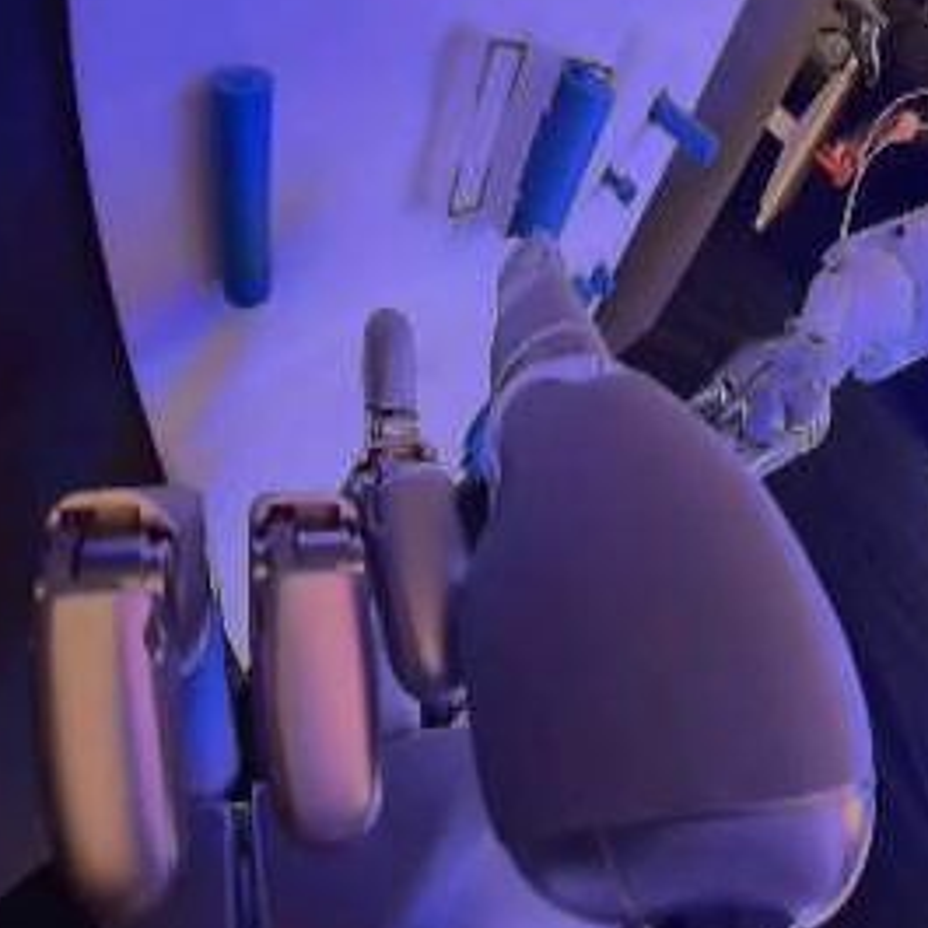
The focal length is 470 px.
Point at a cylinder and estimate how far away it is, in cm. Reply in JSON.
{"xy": [239, 99], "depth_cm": 8.1}
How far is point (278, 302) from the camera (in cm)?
14.4
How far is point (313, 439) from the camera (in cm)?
20.3
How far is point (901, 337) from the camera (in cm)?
33.6
